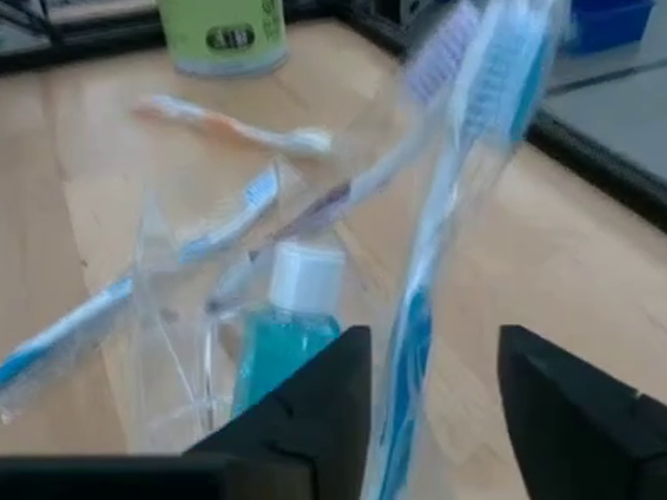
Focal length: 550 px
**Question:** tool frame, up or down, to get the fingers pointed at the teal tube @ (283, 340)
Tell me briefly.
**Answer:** It's down in the gripper's frame.

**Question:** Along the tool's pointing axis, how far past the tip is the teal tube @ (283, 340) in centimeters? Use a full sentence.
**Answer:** To be level with the teal tube @ (283, 340), the gripper must still advance 5.7 cm.

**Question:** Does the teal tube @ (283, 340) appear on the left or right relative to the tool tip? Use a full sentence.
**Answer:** To line up with the teal tube @ (283, 340), the gripper must shift left.

